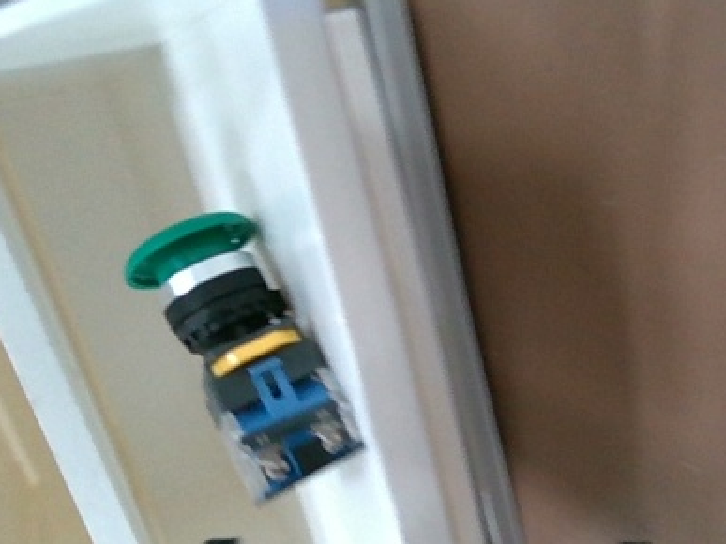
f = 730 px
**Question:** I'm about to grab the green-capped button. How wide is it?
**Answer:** 0.5 in

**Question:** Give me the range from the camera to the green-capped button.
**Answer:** 8.3 in

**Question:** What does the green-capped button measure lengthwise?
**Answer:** 1.5 in

